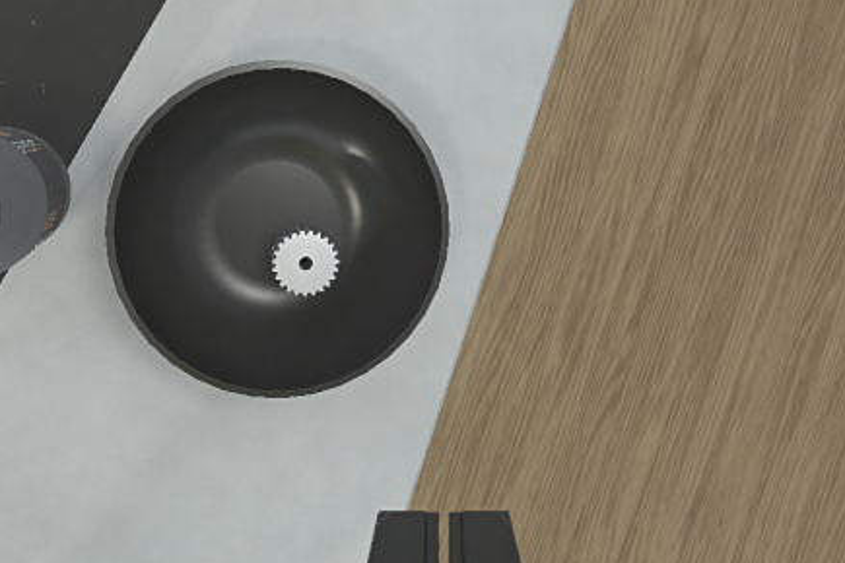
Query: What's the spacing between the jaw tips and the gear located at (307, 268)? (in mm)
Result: 267
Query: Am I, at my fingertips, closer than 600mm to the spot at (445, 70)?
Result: Yes
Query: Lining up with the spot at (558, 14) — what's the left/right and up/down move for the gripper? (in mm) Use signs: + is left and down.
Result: (-52, -45)
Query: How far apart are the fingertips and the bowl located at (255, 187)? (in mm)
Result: 287
